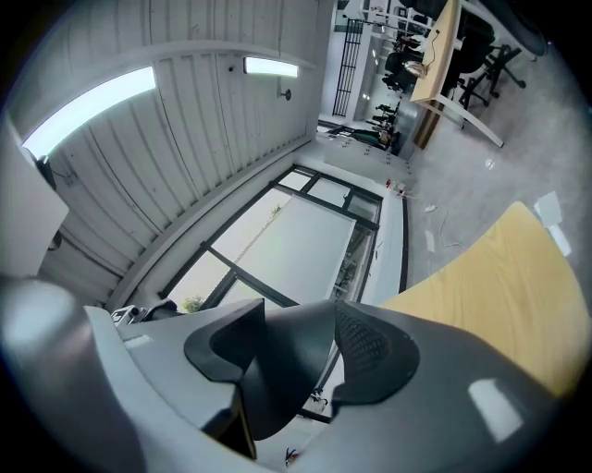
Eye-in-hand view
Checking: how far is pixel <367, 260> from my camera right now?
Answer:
I'd estimate 1856 millimeters.
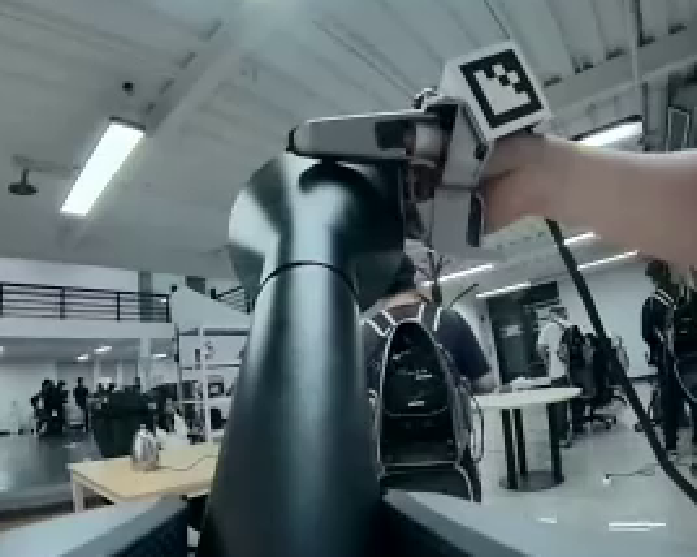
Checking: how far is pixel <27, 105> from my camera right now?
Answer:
I'd estimate 1791 millimeters.
